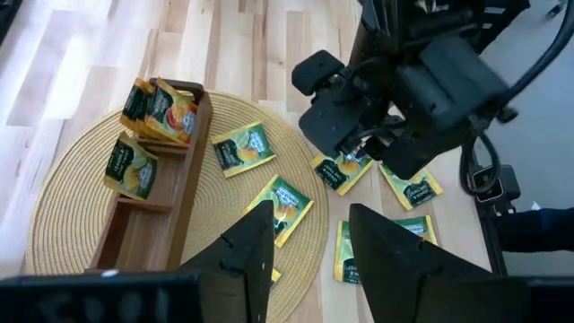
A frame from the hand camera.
**Relative move from jaws to the brown tray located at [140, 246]? Answer in a sentence.**
Shift 0.192 metres left, 0.157 metres down and 0.197 metres forward.

